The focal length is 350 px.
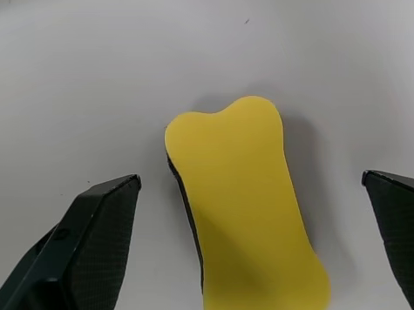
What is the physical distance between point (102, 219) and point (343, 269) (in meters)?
0.082

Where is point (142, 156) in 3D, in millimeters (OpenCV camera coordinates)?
(-22, 1, 118)

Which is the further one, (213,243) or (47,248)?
(213,243)

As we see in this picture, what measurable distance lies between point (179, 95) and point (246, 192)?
0.042 m

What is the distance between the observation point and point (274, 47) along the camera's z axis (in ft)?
0.392

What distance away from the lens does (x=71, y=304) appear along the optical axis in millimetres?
62

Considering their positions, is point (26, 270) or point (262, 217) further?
point (262, 217)

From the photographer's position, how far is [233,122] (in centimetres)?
10.2

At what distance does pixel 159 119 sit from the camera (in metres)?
0.118

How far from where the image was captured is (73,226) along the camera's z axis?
7.0cm

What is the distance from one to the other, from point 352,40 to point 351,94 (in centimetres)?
1.9

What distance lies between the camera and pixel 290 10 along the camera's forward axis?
0.120 metres

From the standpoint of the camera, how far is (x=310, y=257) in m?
0.100

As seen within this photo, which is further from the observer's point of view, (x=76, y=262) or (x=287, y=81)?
(x=287, y=81)

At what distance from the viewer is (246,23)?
0.119 meters

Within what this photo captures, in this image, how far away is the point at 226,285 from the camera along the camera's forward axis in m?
0.098

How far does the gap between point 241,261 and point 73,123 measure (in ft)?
0.239

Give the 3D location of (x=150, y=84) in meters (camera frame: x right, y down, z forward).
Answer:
(-0.019, -0.024, 0.119)

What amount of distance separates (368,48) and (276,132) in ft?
0.169

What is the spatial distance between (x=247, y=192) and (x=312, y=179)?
3.0 cm

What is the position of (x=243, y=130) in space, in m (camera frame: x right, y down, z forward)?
(0.011, -0.007, 0.102)
